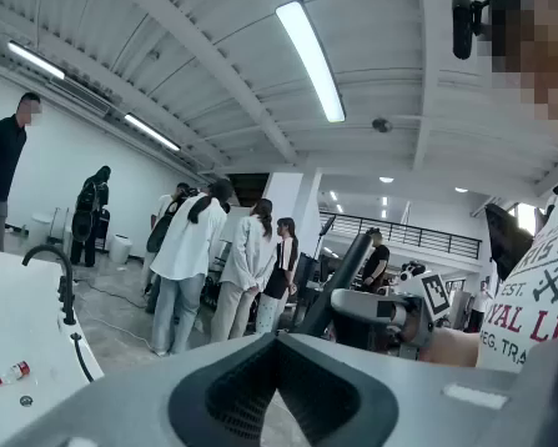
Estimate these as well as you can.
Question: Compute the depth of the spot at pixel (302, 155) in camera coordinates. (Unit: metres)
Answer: The spot at pixel (302, 155) appears at a camera distance of 3.10 metres.

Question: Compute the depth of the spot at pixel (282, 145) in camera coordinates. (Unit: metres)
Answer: The spot at pixel (282, 145) appears at a camera distance of 2.80 metres.

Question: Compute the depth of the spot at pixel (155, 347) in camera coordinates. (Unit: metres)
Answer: The spot at pixel (155, 347) appears at a camera distance of 1.16 metres.

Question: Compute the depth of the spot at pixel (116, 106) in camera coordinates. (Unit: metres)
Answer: The spot at pixel (116, 106) appears at a camera distance of 2.40 metres.

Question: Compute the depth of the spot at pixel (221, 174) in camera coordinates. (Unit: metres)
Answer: The spot at pixel (221, 174) appears at a camera distance of 4.35 metres.

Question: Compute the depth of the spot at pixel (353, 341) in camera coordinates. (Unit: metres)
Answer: The spot at pixel (353, 341) appears at a camera distance of 0.21 metres.

